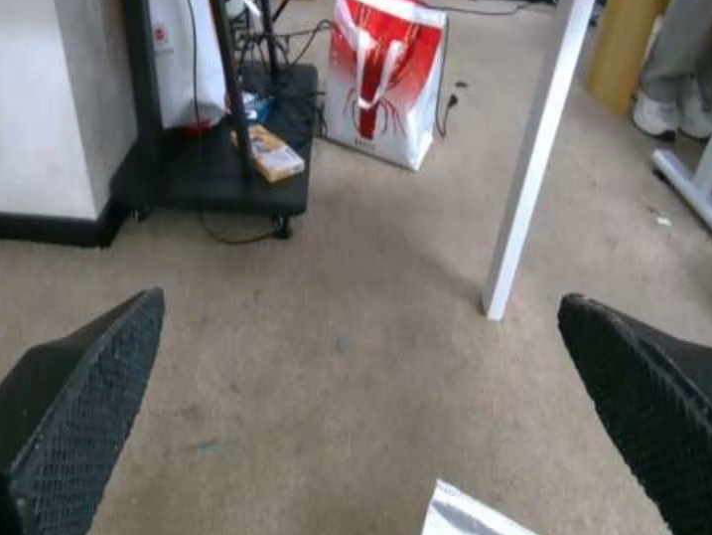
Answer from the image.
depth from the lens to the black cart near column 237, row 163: 108.4cm
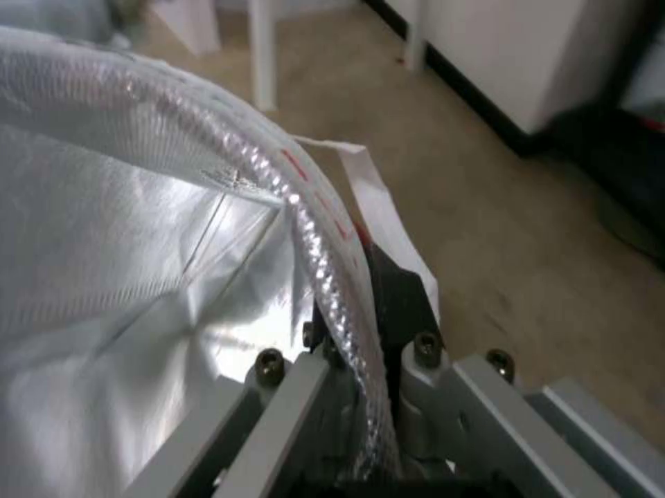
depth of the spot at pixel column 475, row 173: 89.8cm
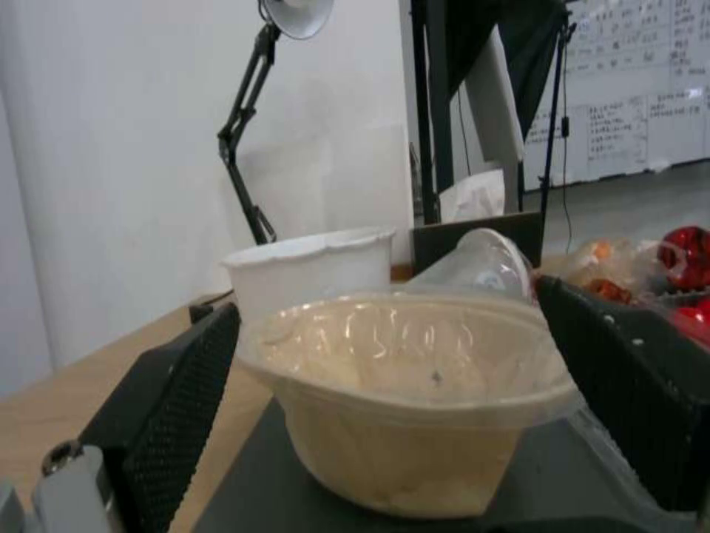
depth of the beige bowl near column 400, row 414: 13.6cm
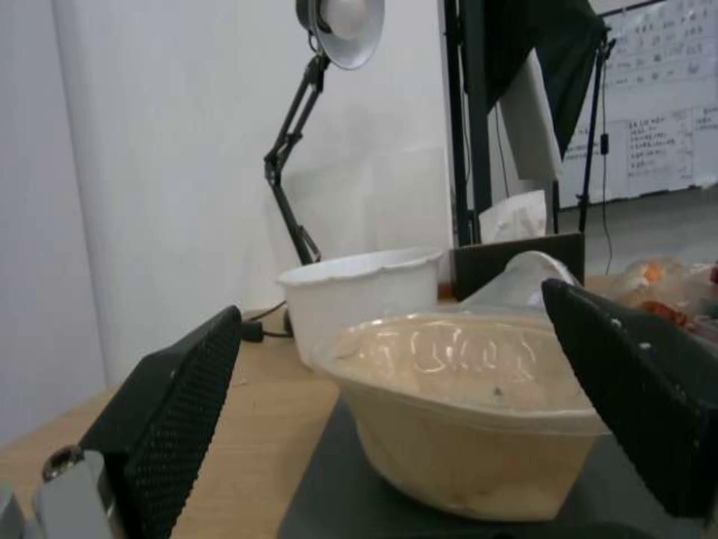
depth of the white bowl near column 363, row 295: 39.7cm
